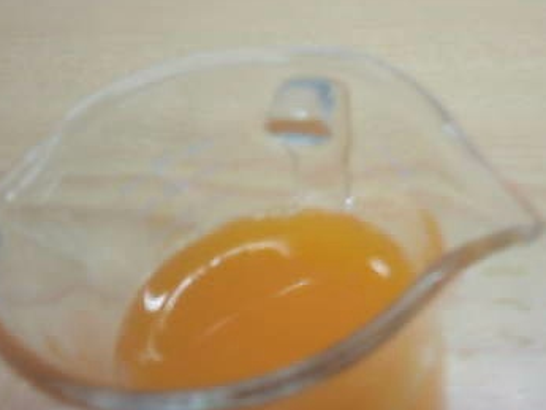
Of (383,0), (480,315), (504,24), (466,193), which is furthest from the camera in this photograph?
(383,0)

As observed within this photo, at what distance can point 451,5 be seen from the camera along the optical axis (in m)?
0.22

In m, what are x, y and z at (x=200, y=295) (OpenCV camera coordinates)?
(-0.011, 0.014, 0.113)

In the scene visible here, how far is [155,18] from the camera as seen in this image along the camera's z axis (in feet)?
0.80

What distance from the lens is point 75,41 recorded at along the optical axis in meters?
0.24

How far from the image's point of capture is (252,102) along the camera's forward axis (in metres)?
0.20

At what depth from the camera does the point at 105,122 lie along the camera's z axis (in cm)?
20.6

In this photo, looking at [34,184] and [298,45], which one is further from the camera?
[298,45]

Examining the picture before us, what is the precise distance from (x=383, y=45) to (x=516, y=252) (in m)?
0.09

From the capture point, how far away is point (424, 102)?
0.19 metres

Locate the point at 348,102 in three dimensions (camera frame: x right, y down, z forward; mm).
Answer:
(21, -28, 194)

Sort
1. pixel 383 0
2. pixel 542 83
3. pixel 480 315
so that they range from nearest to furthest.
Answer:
pixel 480 315, pixel 542 83, pixel 383 0

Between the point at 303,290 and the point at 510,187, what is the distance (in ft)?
0.25

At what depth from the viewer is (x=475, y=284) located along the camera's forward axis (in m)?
0.14

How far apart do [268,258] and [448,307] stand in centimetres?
4.8

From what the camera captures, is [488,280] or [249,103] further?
[249,103]

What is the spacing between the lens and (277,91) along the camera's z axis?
20.3 cm

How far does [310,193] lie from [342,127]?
0.081ft

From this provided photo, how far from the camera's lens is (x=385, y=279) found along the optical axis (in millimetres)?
108

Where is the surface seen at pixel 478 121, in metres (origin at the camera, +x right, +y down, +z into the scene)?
(0.052, -0.021, 0.178)

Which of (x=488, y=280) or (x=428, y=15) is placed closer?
(x=488, y=280)

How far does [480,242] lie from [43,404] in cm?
9.1

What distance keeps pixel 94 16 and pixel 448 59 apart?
4.86 inches
